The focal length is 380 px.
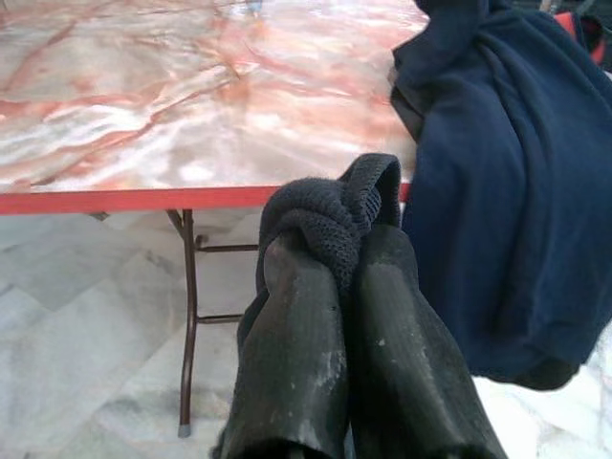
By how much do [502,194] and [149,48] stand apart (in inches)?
14.24

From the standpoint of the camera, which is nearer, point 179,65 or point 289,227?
point 289,227

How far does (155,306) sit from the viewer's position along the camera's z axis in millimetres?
1051

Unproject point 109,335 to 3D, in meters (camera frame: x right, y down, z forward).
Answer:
(-0.508, 0.261, 0.979)

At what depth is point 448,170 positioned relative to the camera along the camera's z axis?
0.823 ft

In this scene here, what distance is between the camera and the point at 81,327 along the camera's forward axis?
997mm

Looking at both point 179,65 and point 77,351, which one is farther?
point 77,351

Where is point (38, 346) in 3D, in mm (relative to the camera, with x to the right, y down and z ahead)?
(-672, 283, 952)

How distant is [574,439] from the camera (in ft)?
2.76

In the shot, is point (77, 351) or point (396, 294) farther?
point (77, 351)

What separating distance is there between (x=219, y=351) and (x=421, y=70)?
828 millimetres

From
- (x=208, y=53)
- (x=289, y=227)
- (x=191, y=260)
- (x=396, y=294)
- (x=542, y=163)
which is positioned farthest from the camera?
(x=191, y=260)

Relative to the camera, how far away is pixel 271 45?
413 mm

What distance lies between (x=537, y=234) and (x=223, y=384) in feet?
2.66

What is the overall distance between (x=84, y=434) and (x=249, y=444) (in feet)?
3.13

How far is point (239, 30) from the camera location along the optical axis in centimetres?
44.6

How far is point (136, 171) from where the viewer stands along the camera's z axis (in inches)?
9.67

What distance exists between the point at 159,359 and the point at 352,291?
0.98m

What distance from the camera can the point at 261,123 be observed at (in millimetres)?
297

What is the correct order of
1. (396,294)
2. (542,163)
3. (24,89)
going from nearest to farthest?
(396,294) → (542,163) → (24,89)

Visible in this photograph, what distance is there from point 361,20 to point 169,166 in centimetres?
38.4

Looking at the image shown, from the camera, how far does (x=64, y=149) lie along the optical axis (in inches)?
9.90

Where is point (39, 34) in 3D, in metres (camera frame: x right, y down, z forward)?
(-0.297, -0.222, 0.422)
